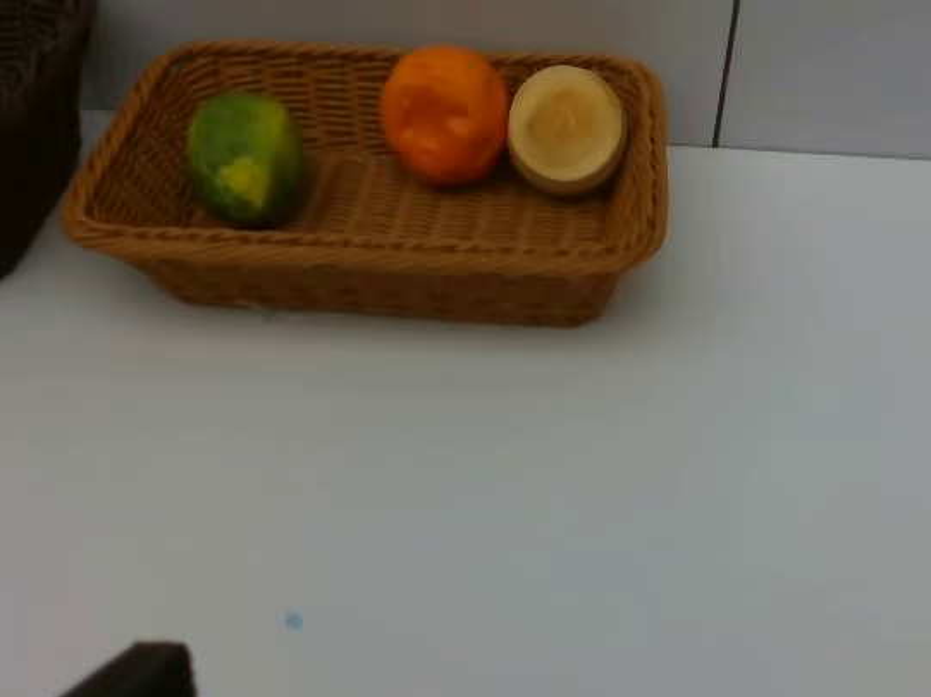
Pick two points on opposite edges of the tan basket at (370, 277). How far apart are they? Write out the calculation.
True size ≈ 29.3 cm
Edges: (80, 168), (667, 195)
Apparent size = √((667 − 80)² + (195 − 168)²) = 588 px
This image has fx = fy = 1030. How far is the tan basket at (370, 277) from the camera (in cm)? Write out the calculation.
Depth = focal length × true size / apparent size = 1030 × 29.3 / 588 = 51.3 cm
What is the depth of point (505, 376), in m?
0.517
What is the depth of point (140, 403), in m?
0.505
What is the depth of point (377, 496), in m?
0.467
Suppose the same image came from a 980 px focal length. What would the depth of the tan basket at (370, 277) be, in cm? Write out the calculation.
Depth = focal length × true size / apparent size = 980 × 29.3 / 588 = 48.8 cm
